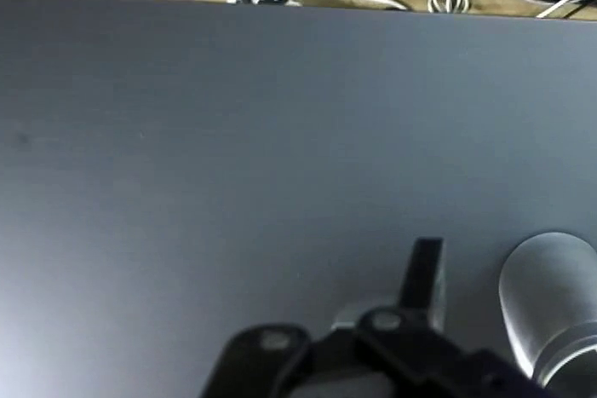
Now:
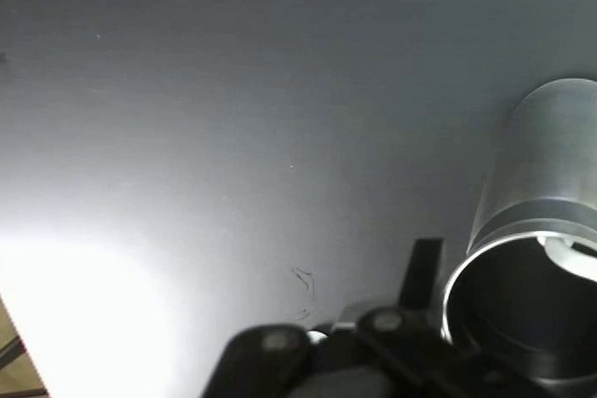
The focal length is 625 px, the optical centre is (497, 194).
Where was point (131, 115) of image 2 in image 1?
[149, 210]
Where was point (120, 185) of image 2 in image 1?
[110, 274]
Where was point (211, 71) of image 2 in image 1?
[246, 182]
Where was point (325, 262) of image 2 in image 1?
hidden
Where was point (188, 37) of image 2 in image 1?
[233, 151]
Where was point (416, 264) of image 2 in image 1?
on the gripper
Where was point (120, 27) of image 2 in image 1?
[168, 132]
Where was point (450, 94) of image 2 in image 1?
[460, 233]
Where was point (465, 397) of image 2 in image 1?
on the gripper
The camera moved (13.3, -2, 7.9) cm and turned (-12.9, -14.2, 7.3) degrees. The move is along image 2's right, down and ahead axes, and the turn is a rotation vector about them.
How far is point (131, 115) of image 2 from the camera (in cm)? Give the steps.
Match in image 1: (149, 210)
Lens distortion: small
With the camera's turn undone = (149, 210) rotated by (12.9, 14.2, -7.3) degrees = (324, 104)
Shift in x = 324 - 131 = 193 px
Pixels from centre = 324 - 497 = -173 px
Depth = (focal length × move right - pixels from centre × move ahead) / shift = (625 × 13.3 - (-173) × 7.9) / 193 = (8312.5 - (-1366.7)) / 193 = 9679.2 / 193 = 50.2 cm
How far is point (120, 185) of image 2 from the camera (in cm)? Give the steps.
Match in image 1: (110, 274)
Lens distortion: small
With the camera's turn undone = (110, 274) rotated by (12.9, 14.2, -7.3) degrees = (305, 165)
Shift in x = 305 - 120 = 185 px
Pixels from centre = 305 - 497 = -192 px
Depth = (focal length × move right - pixels from centre × move ahead) / shift = (625 × 13.3 - (-192) × 7.9) / 185 = (8312.5 - (-1516.8)) / 185 = 9829.3 / 185 = 53.1 cm
